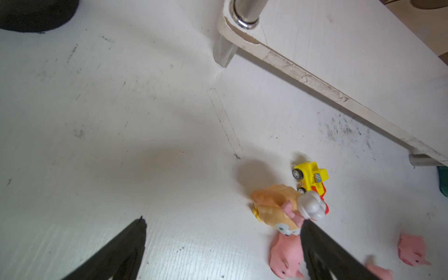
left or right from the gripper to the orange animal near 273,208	Right.
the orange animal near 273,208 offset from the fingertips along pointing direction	3.9 cm.
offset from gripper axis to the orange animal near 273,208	4.6 cm to the right, 3.0 cm down.
